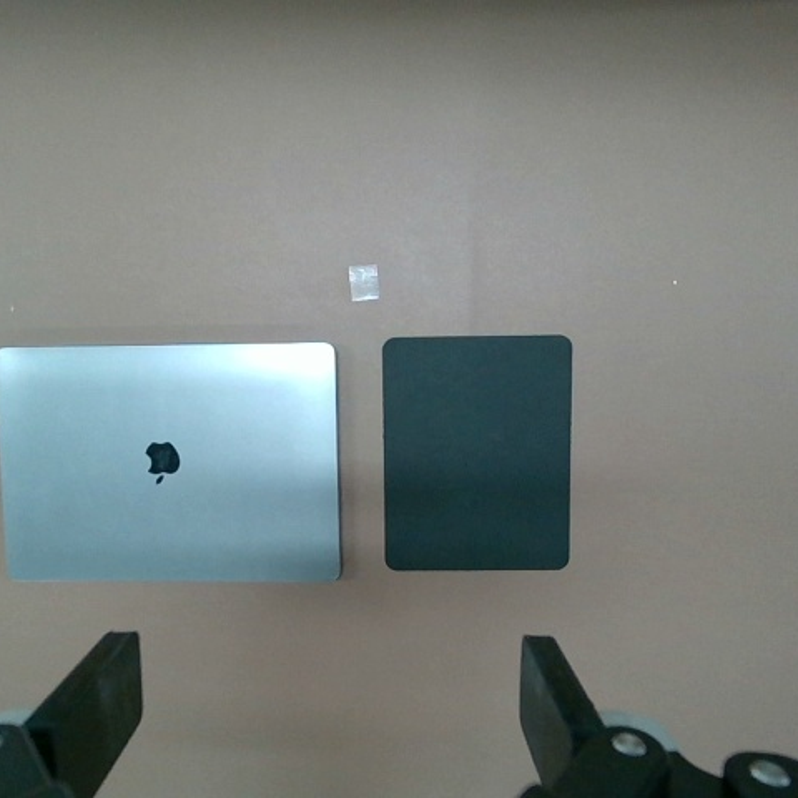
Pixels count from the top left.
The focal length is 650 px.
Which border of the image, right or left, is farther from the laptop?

right

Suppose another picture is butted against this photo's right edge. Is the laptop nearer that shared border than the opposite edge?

no

